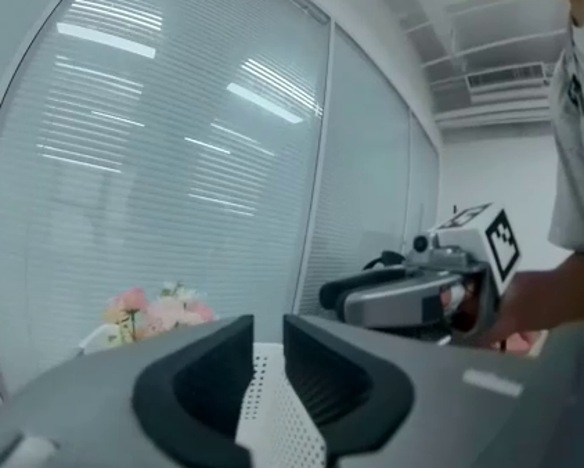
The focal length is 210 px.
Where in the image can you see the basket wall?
(273,417)

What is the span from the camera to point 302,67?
80.1cm

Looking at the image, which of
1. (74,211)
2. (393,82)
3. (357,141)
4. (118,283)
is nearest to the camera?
(74,211)

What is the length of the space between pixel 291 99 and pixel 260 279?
0.75 metres

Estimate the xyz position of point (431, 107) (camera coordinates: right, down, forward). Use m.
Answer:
(1.750, -1.481, 2.096)

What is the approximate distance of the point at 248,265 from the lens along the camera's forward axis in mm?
746

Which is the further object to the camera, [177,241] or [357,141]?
[357,141]

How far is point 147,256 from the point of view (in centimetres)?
51.3

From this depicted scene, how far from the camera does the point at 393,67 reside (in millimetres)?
1403

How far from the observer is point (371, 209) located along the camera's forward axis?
4.081 feet

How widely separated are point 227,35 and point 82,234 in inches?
32.94

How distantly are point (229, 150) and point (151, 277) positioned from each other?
47.7 centimetres

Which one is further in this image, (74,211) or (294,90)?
(294,90)

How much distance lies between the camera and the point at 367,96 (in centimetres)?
115.3

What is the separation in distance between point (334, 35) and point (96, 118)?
127.9 cm

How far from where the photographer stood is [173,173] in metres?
0.53

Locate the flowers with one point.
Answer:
[155,310]

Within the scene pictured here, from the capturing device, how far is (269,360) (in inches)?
15.59

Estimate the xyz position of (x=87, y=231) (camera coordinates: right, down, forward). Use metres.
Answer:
(-0.525, 0.006, 0.391)
